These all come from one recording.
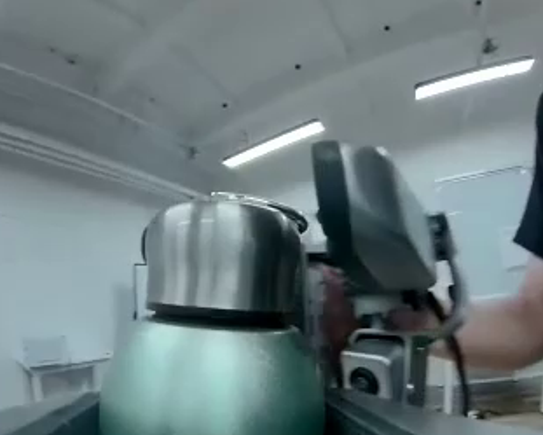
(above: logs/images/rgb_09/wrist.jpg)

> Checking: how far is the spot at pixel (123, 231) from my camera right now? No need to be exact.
3.0 m
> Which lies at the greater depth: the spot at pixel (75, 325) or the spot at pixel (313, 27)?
The spot at pixel (313, 27)
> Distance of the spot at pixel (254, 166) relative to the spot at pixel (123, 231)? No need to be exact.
2.5 m
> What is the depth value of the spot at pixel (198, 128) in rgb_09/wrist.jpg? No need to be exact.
3.8 m
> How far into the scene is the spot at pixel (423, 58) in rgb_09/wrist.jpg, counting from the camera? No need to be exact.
2.9 m
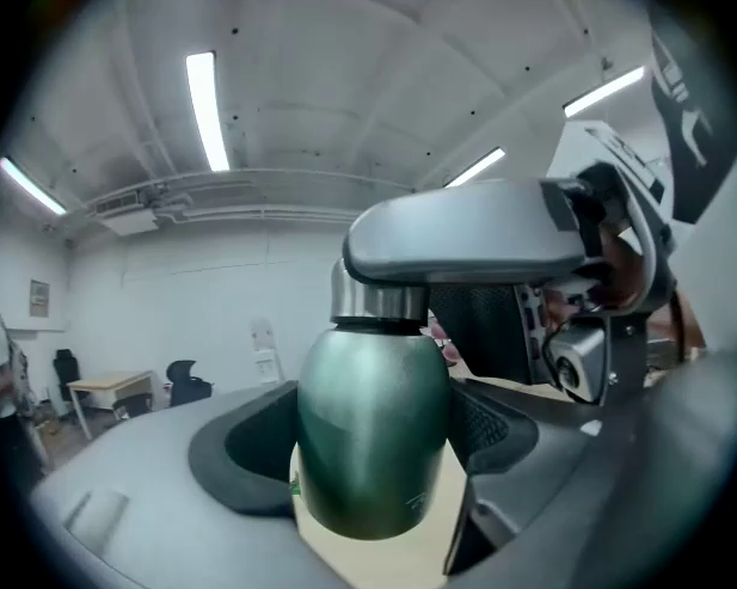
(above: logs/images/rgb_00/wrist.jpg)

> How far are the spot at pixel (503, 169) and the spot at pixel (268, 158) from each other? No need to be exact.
4.2 m
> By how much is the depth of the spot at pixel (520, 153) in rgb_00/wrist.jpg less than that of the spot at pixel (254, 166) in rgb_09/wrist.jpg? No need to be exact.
2.5 m
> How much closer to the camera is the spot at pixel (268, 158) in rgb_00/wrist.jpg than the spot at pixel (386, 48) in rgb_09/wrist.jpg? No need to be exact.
0.6 m
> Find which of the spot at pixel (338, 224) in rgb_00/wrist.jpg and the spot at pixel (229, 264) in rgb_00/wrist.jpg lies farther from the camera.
The spot at pixel (338, 224) in rgb_00/wrist.jpg
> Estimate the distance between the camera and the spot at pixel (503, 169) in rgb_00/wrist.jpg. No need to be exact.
2.5 m
